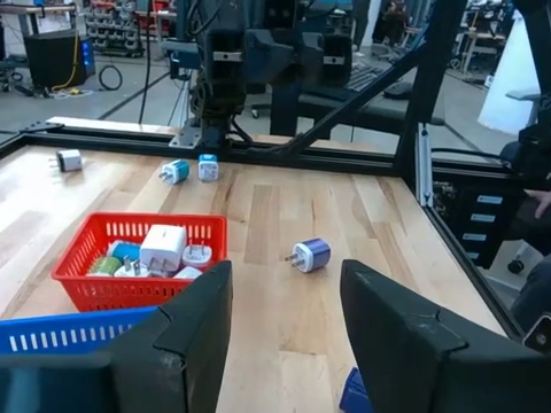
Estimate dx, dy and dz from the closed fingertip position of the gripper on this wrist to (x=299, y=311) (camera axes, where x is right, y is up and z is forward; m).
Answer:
(0.020, -0.088, 0.276)

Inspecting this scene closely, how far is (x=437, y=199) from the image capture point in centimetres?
73.8

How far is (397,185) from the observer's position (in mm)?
692

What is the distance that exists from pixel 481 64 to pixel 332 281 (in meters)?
6.329

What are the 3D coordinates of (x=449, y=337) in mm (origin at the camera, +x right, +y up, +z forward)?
(29, -22, 64)

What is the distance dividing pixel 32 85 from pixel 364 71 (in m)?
4.539

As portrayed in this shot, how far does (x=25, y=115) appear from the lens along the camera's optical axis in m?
3.410

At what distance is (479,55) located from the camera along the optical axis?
18.417ft

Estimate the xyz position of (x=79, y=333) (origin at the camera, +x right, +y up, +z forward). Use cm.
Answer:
(-15.2, -9.8, 27.7)

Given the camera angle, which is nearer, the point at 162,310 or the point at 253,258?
the point at 162,310

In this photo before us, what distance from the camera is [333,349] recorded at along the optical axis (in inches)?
13.64

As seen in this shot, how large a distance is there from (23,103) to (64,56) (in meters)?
0.980

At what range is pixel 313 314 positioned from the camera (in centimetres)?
38.3

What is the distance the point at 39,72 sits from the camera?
4.173 m

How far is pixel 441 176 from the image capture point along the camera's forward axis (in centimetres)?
72.1

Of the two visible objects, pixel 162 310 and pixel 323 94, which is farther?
pixel 323 94

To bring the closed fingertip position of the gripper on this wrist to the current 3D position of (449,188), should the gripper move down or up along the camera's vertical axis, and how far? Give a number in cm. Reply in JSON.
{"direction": "up", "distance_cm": 5.4}

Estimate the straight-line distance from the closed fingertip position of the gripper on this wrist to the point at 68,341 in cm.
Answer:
25.0

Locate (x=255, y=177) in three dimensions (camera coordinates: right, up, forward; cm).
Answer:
(-3.7, 5.2, 66.5)

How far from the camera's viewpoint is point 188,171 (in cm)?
63.2

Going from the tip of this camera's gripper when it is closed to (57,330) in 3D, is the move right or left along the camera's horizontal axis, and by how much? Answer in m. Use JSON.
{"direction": "left", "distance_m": 0.170}

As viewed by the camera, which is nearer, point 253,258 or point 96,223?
point 96,223

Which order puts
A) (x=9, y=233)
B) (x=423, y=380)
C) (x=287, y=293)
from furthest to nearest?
(x=9, y=233) → (x=287, y=293) → (x=423, y=380)

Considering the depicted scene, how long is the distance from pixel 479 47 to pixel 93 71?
5.422 meters

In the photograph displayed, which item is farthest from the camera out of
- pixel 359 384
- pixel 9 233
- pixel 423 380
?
pixel 9 233

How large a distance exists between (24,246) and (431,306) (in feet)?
1.585

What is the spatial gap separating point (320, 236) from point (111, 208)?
301 mm
